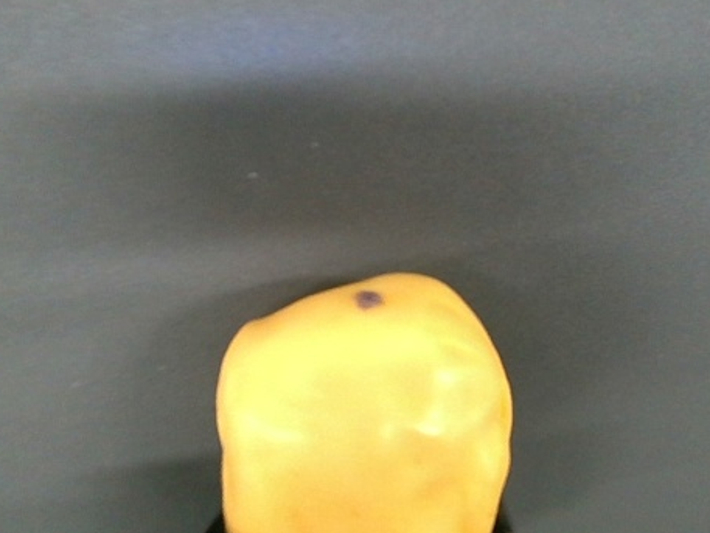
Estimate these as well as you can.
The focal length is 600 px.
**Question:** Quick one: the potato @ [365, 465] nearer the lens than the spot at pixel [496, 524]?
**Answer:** Yep.

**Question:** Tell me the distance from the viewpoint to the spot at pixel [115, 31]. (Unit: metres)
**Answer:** 0.111

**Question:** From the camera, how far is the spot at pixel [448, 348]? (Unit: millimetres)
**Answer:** 108

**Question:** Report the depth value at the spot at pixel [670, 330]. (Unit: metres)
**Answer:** 0.147

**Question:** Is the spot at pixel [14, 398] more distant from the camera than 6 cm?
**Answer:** Yep.

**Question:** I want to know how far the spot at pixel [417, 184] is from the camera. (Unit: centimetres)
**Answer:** 12.6

